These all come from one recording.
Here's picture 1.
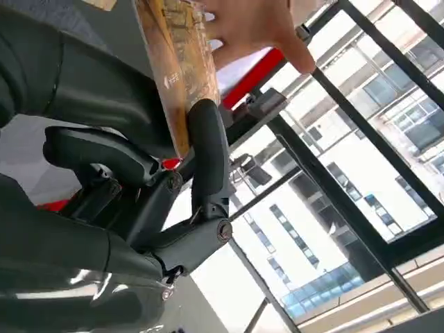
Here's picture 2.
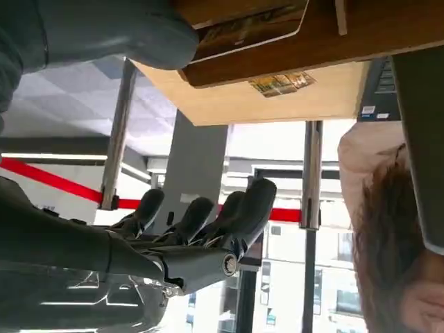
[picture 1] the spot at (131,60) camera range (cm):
106
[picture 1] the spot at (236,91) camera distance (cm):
105
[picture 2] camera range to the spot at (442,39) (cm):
14
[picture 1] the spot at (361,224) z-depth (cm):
277
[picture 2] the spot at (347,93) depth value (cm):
46
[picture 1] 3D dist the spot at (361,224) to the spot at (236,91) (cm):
224
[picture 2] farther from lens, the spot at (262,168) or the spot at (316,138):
spot at (262,168)
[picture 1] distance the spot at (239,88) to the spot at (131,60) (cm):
40
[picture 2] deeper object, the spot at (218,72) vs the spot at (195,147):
spot at (195,147)
